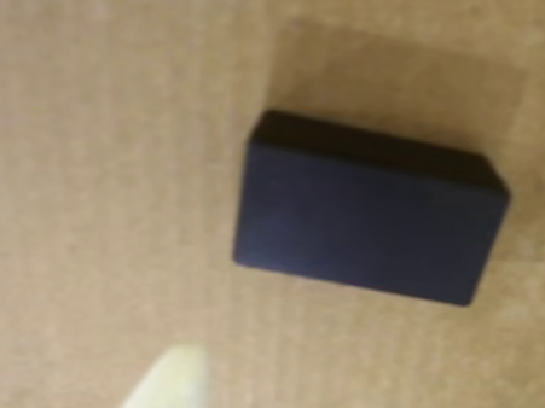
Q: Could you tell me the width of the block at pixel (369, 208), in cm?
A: 2.1
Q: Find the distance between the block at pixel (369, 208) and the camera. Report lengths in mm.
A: 133
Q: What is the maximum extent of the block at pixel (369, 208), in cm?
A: 3.4
